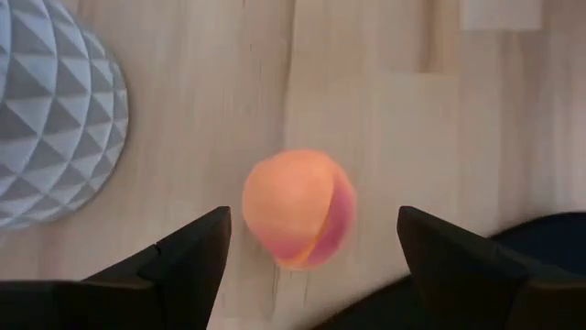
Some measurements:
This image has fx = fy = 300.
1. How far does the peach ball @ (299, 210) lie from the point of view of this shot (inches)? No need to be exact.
Somewhere near 5 in.
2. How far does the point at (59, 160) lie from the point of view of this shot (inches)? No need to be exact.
Somewhere near 5 in.
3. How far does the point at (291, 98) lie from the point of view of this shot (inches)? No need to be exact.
Somewhere near 7 in.
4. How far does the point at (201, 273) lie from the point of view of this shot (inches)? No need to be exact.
Somewhere near 3 in.
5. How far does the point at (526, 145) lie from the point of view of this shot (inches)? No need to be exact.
Somewhere near 6 in.
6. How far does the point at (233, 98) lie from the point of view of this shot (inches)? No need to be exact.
Somewhere near 7 in.
